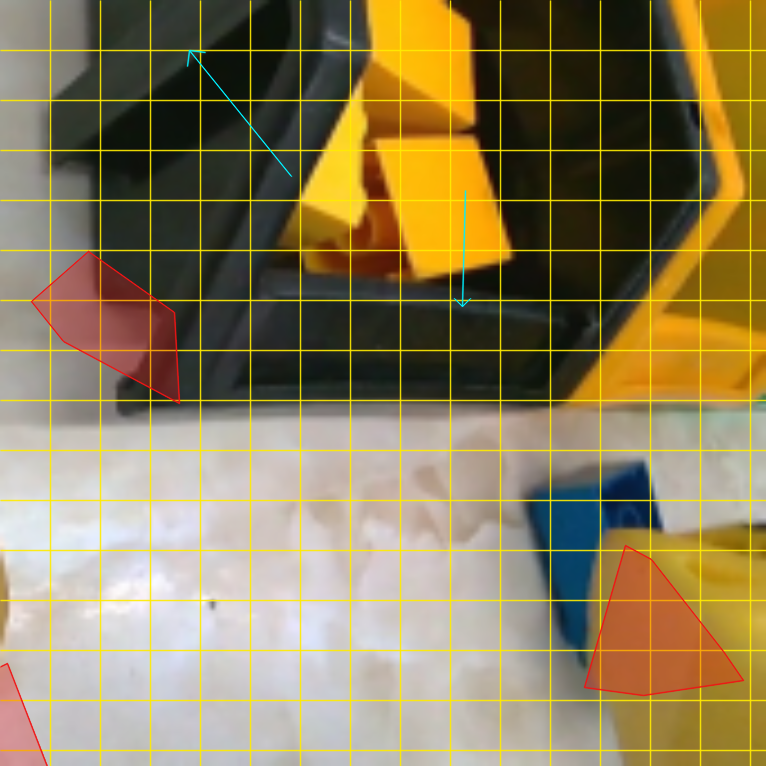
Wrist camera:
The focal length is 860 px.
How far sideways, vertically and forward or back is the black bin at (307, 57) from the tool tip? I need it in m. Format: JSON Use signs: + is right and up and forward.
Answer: {"right_m": 0.001, "up_m": 0.047, "forward_m": 0.040}
